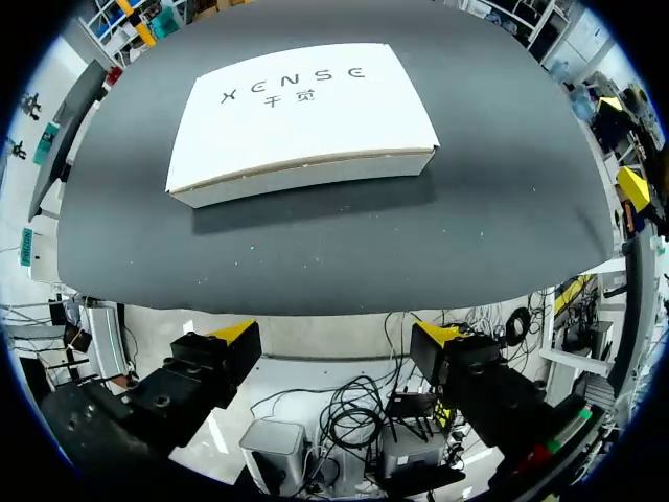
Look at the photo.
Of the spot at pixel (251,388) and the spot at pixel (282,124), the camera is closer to the spot at pixel (282,124).
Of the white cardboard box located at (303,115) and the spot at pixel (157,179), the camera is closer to the white cardboard box located at (303,115).
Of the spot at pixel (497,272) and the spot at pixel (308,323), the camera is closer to the spot at pixel (497,272).
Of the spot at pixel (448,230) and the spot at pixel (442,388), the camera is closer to the spot at pixel (442,388).
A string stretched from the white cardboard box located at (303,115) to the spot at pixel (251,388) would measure ninety-eight centimetres.
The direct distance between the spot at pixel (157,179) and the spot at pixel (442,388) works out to twenty-eight centimetres.
